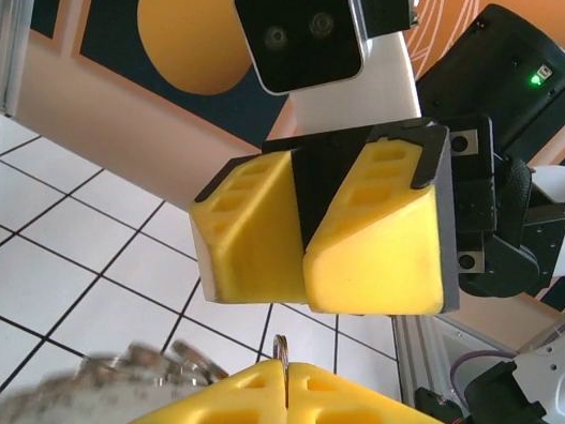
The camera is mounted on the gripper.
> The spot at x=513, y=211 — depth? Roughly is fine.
23cm
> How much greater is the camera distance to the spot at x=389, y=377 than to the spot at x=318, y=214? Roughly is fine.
39cm
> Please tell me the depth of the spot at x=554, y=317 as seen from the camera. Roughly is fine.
73cm
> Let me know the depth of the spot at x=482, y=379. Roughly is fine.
44cm
